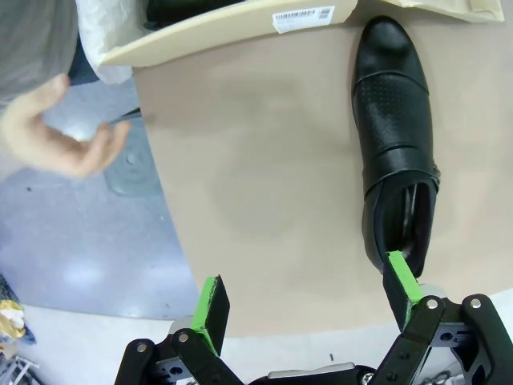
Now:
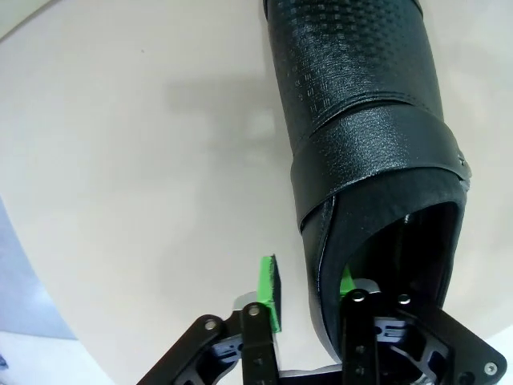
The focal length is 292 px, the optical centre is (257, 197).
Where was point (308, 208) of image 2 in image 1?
[370, 185]
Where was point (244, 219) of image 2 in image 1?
[329, 193]
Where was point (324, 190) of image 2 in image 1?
[377, 178]
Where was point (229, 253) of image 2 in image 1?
[318, 212]
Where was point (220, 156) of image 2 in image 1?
[321, 159]
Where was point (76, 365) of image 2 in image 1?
[109, 341]
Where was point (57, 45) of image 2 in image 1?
[225, 83]
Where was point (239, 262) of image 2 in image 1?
[323, 219]
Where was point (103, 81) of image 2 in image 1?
[258, 111]
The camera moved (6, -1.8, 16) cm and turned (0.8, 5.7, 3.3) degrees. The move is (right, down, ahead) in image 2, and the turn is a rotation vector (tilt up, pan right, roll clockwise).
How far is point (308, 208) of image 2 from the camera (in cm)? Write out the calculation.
Same point in image 1: (370, 185)
Lens distortion: too large to triangulate
Depth by eye ≈ 10.0 cm
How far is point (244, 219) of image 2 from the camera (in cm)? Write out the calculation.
Same point in image 1: (329, 193)
Lens distortion: small
Without the rotation = (329, 193) rotated by (-0.8, -5.7, -3.3) degrees = (299, 194)
Disparity in x = 299 − 244 = 55 px
Pixels from centre = 299 − 257 = 42 px
Depth = (focal length × move right − pixels from centre × move ahead) ÷ disparity = (292 × 6 − 42 × 16) ÷ 55 = (1752 − 672) ÷ 55 = 1080 ÷ 55 = 19.6 cm
